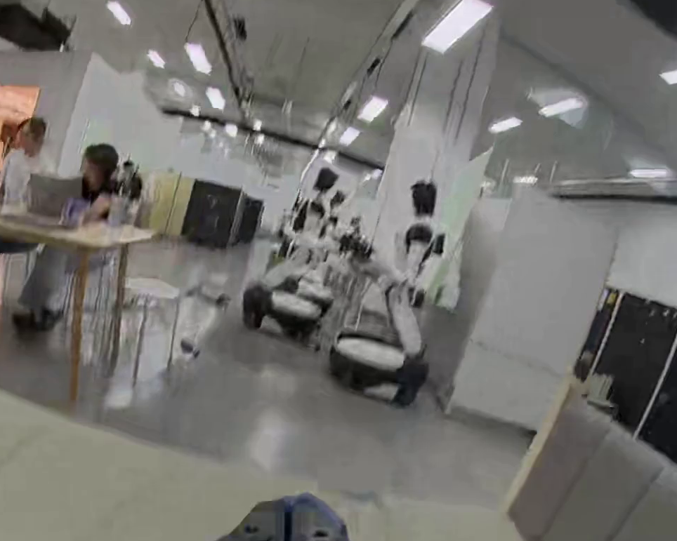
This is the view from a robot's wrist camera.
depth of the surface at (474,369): 111.2 in
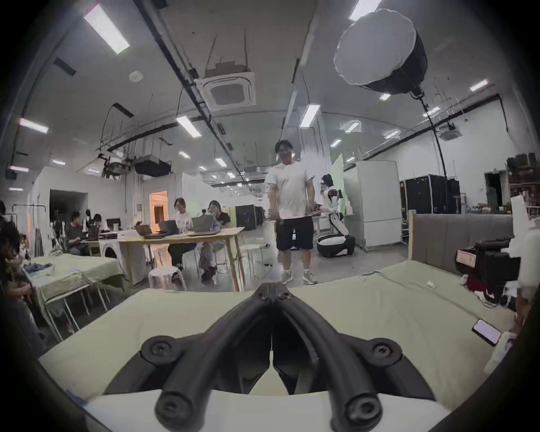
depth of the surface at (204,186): 325.6 in
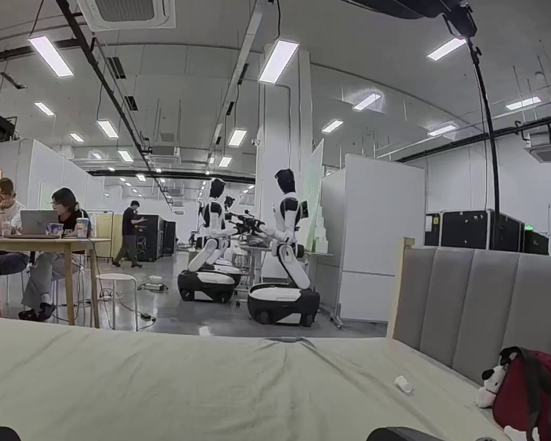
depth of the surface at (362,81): 280.2 in
